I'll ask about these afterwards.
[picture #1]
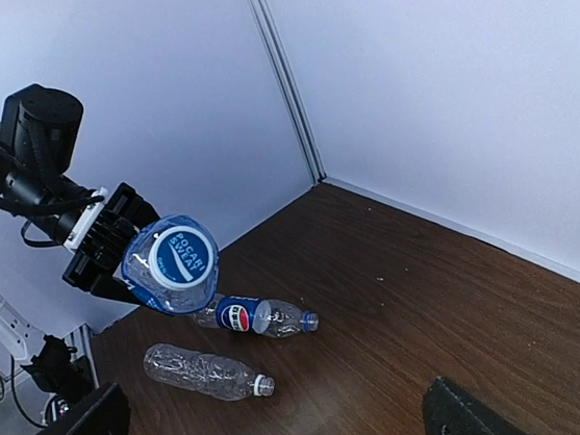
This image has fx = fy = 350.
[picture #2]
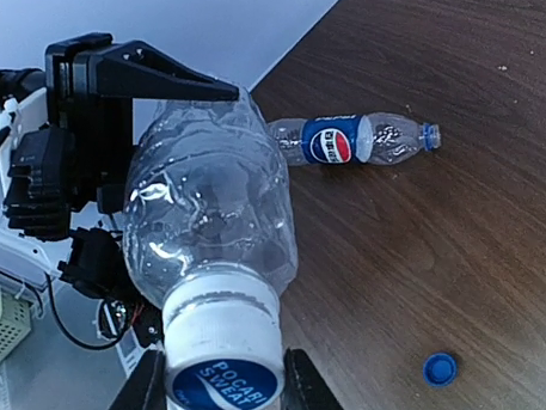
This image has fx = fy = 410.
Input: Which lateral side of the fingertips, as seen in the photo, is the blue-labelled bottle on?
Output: Right
